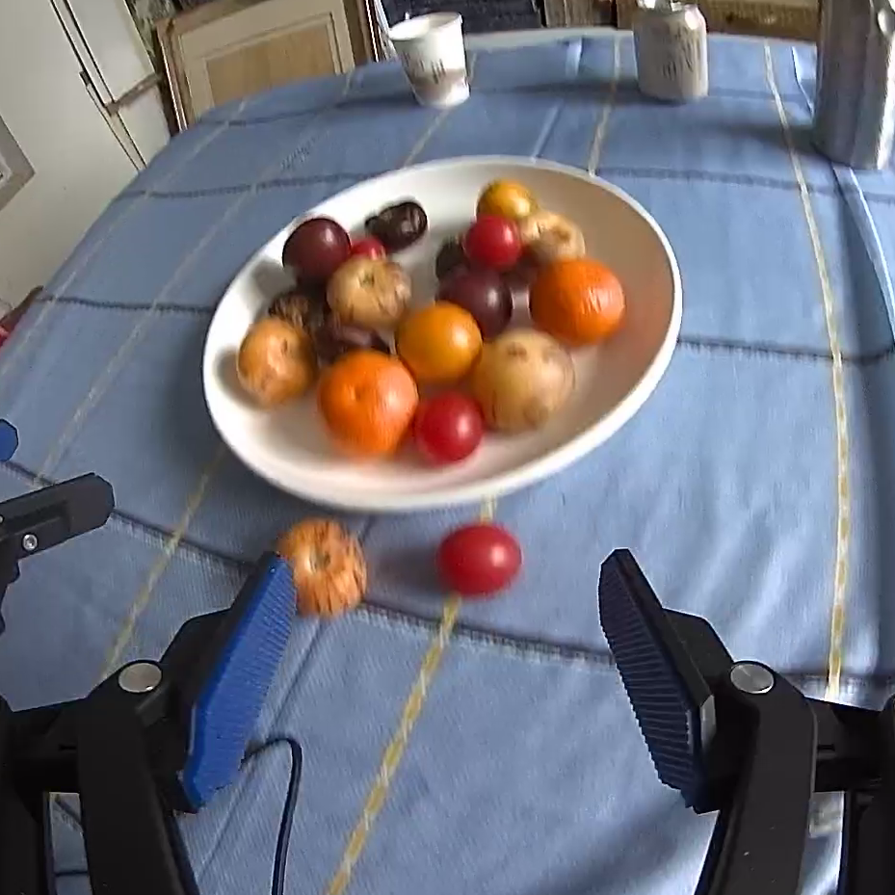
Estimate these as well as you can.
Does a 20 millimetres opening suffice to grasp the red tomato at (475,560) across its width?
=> No.
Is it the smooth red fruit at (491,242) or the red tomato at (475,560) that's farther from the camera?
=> That's the smooth red fruit.
